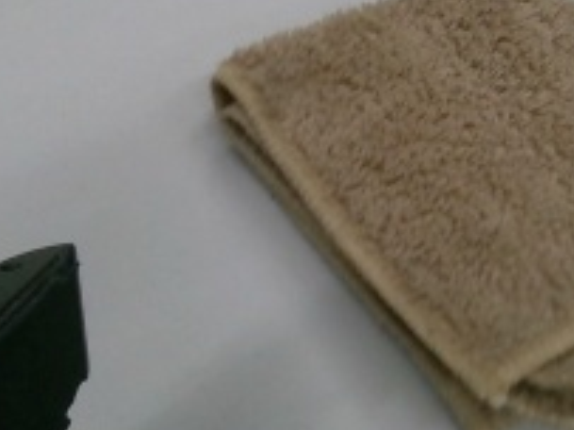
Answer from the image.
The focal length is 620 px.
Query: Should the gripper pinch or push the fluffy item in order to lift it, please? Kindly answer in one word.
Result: Pinch
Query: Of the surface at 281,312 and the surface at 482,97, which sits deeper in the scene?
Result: The surface at 482,97
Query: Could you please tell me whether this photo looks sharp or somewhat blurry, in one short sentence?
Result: The photo looks somewhat blurry.
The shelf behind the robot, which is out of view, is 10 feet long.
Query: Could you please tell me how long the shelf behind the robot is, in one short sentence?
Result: The shelf behind the robot is 10 feet long.
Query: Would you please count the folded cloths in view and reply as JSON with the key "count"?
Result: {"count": 1}
